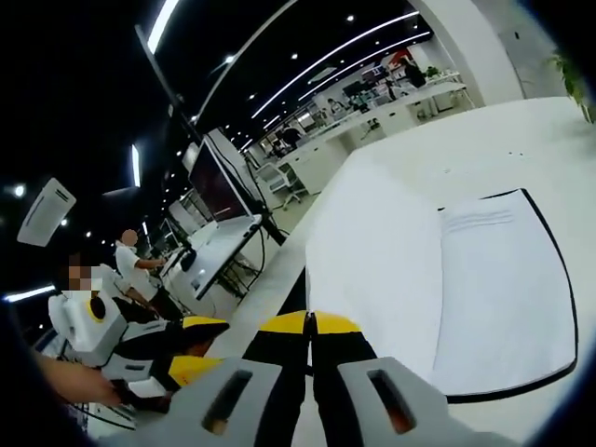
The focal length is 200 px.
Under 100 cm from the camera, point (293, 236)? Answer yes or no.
Yes.
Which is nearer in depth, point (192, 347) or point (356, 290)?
Point (192, 347).
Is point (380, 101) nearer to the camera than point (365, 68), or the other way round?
Point (380, 101).
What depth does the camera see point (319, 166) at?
260.4 cm.
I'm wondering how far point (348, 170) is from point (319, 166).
188.5 cm.
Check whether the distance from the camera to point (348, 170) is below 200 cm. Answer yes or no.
Yes.
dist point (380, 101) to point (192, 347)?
453.0 cm.
